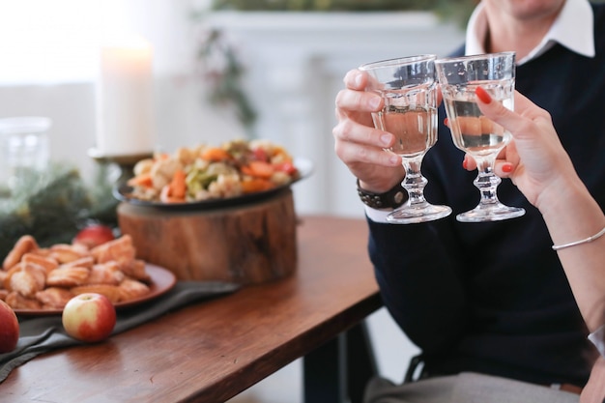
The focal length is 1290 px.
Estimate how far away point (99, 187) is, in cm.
188.9
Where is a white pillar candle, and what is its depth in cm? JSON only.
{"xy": [125, 100], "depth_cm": 183.0}
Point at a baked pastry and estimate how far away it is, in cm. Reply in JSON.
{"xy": [68, 276], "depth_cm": 150.0}
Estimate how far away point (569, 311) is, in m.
1.553
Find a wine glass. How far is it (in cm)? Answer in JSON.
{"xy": [477, 124], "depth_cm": 133.1}
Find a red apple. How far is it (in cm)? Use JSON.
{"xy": [89, 317], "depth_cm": 141.2}
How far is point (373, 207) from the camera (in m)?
1.508
